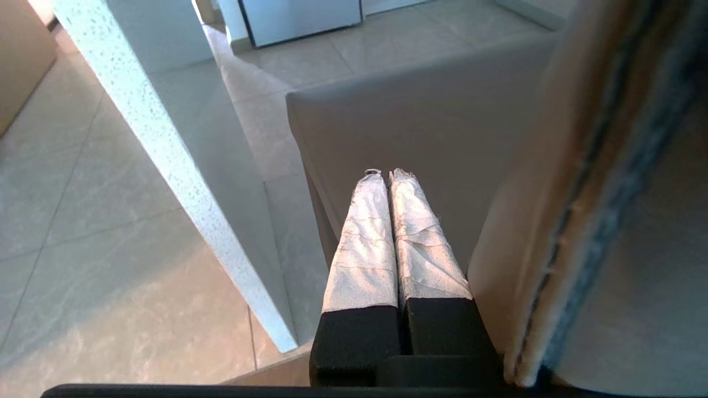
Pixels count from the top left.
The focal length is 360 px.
* **farther target (the spot at pixel x=191, y=328, the spot at pixel x=297, y=51):** the spot at pixel x=297, y=51
* **camera depth of the spot at pixel x=423, y=36:** 202.4 cm
* **depth order the spot at pixel x=191, y=200 vs the spot at pixel x=56, y=88 - farther:** the spot at pixel x=56, y=88
* **the spot at pixel x=78, y=247-the spot at pixel x=184, y=181 closer to camera:** the spot at pixel x=184, y=181
* **Euclidean the spot at pixel x=191, y=200–the spot at pixel x=78, y=247:** 96.0 cm
